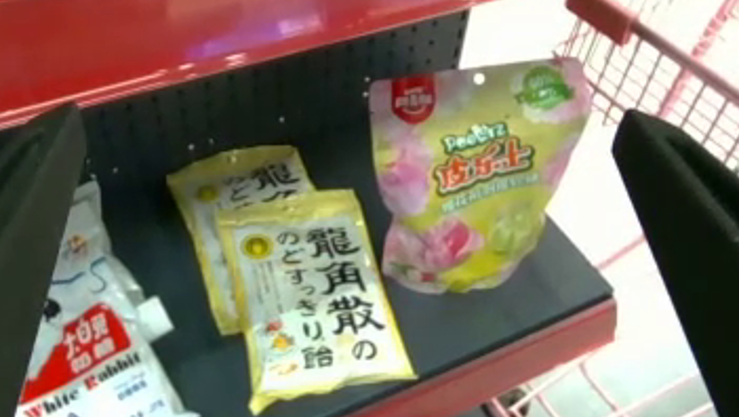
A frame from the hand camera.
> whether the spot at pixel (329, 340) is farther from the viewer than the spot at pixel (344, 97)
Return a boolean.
false
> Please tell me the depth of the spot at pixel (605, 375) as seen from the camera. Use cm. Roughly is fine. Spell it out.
one hundred seventeen centimetres
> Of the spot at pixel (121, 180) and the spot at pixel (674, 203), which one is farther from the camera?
the spot at pixel (121, 180)
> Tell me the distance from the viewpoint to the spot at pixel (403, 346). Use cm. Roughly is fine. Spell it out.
fifty-eight centimetres
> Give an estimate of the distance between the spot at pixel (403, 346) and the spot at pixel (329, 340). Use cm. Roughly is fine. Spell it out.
six centimetres
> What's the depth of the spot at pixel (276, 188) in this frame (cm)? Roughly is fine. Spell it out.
sixty-six centimetres
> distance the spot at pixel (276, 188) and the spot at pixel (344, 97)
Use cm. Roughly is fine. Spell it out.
fourteen centimetres
